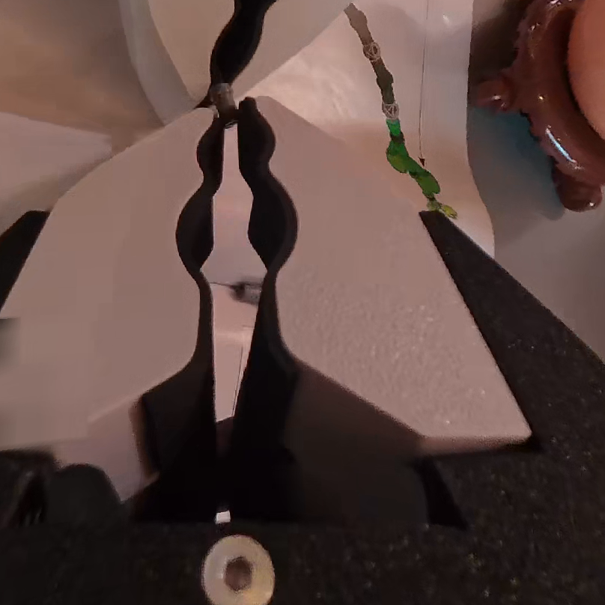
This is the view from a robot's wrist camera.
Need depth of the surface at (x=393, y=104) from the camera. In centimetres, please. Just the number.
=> 20.8
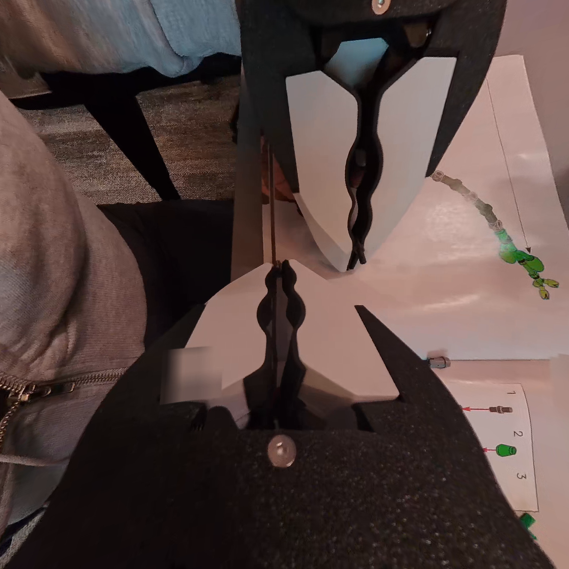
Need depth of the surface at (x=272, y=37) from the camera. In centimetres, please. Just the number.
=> 8.2
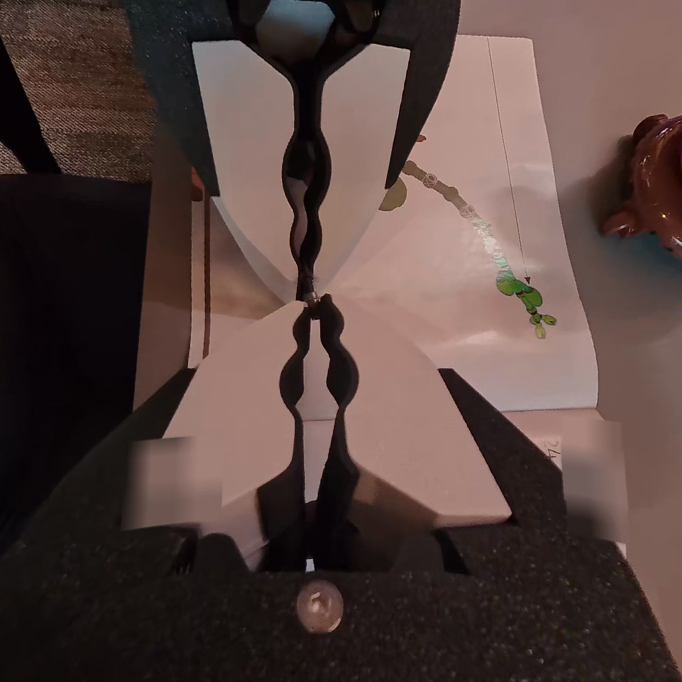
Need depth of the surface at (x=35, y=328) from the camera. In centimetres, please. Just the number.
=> 24.7
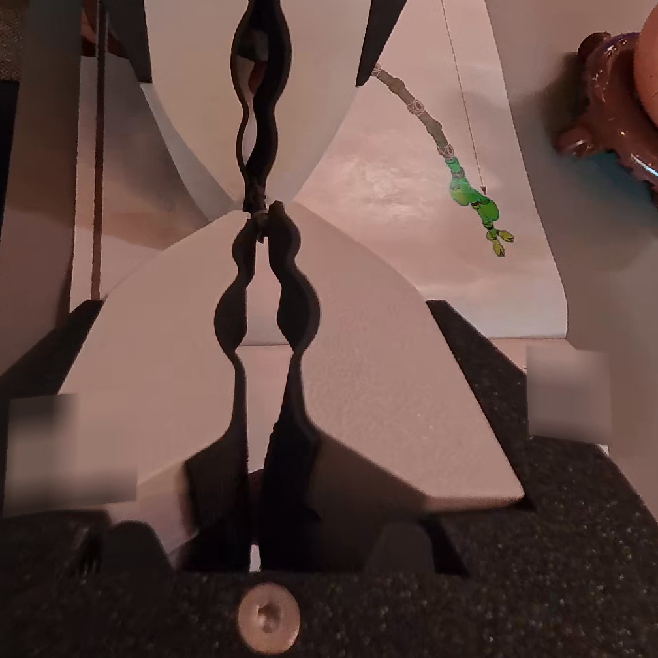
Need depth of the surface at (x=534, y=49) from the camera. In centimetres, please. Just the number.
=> 24.4
